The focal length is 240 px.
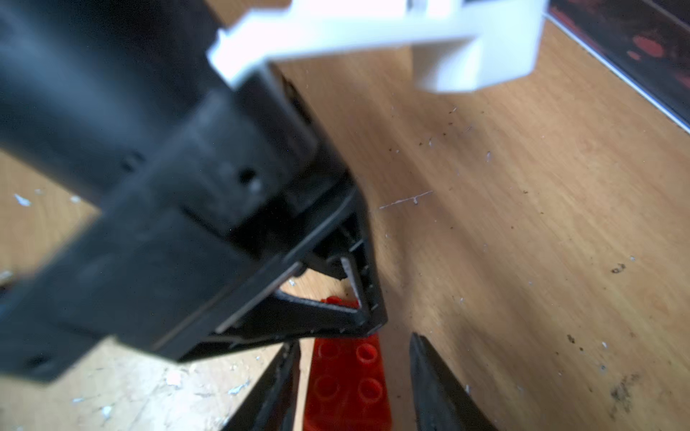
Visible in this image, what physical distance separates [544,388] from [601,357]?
0.150 ft

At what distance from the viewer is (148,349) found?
50 millimetres

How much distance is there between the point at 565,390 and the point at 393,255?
0.12m

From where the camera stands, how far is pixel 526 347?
0.15 m

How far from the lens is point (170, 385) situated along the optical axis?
0.13 meters

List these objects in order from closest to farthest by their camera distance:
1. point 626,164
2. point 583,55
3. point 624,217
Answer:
1. point 624,217
2. point 626,164
3. point 583,55

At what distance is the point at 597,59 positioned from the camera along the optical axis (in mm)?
274

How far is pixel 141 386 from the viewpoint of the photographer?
0.427 feet

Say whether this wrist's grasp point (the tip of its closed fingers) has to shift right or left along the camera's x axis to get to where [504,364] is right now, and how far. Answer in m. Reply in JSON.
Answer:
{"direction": "right", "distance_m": 0.094}

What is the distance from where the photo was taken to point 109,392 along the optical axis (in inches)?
5.04

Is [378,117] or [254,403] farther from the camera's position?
[378,117]

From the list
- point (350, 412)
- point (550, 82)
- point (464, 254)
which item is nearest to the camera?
point (350, 412)

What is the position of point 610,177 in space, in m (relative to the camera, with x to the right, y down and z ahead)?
(0.227, -0.029, 0.209)

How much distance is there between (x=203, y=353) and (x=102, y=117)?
0.181 feet

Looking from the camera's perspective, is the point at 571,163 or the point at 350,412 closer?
the point at 350,412

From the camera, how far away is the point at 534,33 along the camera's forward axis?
6.9 centimetres

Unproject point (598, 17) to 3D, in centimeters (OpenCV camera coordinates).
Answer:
(30.3, -22.2, 29.2)

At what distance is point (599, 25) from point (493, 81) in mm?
383

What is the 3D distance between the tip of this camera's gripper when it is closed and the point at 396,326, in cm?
6.4

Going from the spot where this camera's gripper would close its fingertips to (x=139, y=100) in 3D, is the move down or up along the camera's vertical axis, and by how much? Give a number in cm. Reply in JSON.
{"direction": "up", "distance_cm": 6.9}

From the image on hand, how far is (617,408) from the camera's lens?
0.469 feet

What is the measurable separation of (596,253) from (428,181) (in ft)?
0.43

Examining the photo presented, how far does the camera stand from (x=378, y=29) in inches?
2.18

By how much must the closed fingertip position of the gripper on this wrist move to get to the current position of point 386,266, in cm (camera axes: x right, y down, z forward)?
(2.5, -1.7, 6.8)

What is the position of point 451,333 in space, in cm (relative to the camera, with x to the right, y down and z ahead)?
(6.4, 7.0, 15.1)

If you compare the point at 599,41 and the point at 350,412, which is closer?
the point at 350,412

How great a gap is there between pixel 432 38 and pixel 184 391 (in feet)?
0.61
